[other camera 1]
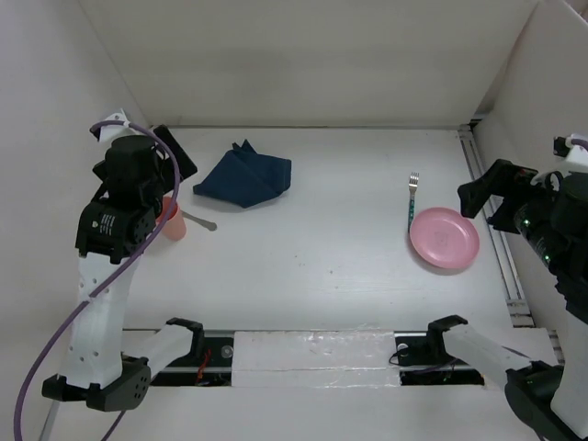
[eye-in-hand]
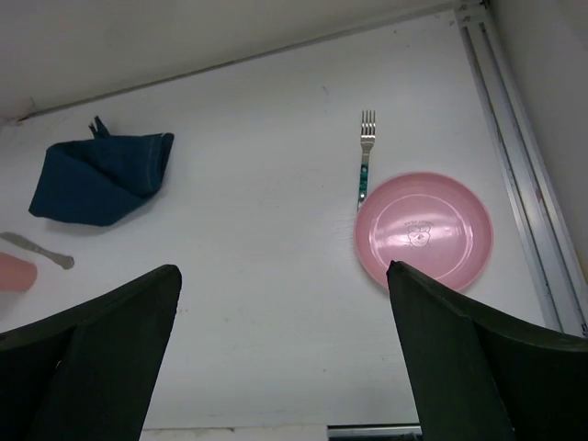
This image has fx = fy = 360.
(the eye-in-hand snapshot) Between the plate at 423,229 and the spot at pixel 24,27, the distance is 83.1 centimeters.
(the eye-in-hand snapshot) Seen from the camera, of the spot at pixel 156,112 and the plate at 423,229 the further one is the spot at pixel 156,112.
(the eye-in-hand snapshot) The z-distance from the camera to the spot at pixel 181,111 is 77.3 centimeters.
